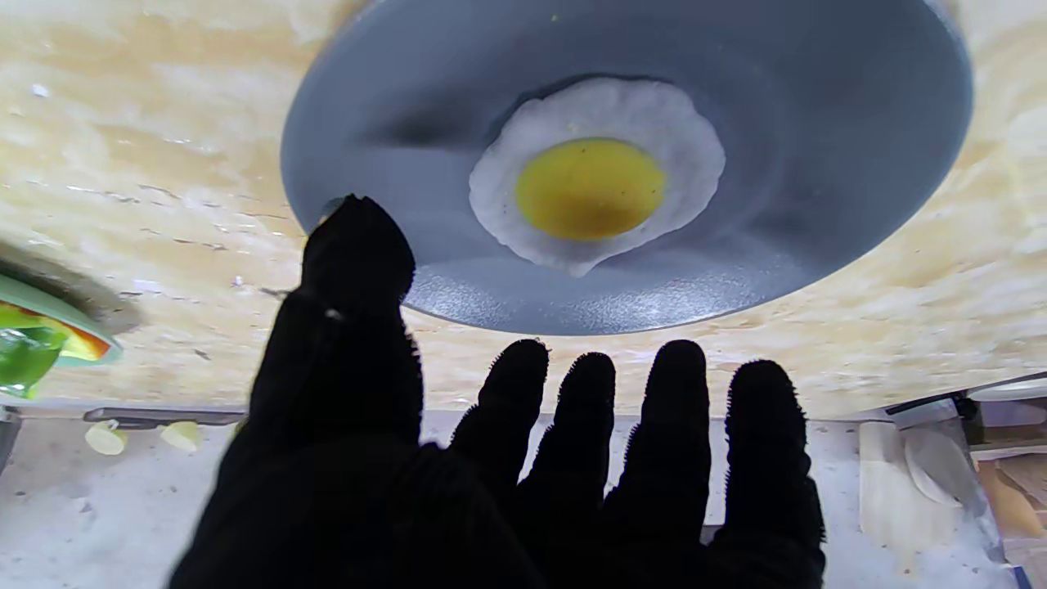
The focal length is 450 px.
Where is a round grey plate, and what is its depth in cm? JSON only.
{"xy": [827, 80], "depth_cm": 9.8}
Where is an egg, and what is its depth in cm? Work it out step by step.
Pixel: (594, 177)
Edge pixels: (481, 224), (702, 117)
Size in pixels = sqrt((702 - 481)**2 + (224 - 117)**2) = 246 px
Real size ~ 7.5 cm
Distance from the camera = focal length * real size / size in pixels = 450 * 7.5 / 246 = 13.7 cm
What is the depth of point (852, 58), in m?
0.09
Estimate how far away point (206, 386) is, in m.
0.45
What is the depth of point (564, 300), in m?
0.21
